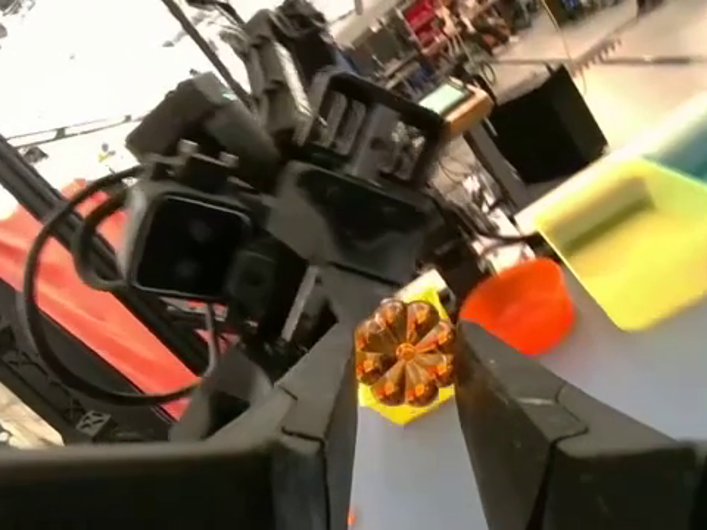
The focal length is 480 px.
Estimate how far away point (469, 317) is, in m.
0.535
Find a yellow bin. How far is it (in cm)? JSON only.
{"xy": [638, 230], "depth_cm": 50.5}
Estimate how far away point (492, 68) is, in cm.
431.5
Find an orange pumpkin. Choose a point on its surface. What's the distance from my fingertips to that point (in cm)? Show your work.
Where the fingertips would meet: pixel (411, 344), depth ~ 10.9 cm
Orange pumpkin: pixel (405, 339), depth ~ 10.2 cm
Ahead = object depth - fingertip depth = 10.2 - 10.9 = -0.7 cm
Right of the fingertips ~ -0.2 cm
Down from the fingertips ~ -0.2 cm
Distance = sqrt(ahead**2 + right**2 + down**2) = sqrt((-0.7)**2 + (-0.2)**2 + (-0.2)**2) = 0.8 cm
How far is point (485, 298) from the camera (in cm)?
55.1
